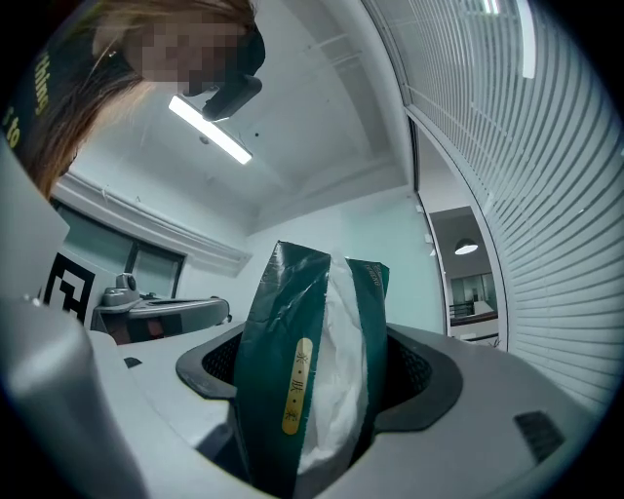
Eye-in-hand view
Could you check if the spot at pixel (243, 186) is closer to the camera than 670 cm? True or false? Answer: true
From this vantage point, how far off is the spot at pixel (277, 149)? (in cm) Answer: 212.7
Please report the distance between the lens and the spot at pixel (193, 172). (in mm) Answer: 2126
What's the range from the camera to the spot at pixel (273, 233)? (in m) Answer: 2.641
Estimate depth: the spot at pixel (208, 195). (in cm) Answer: 241.7
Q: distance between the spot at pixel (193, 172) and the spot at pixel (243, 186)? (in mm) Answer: 1015
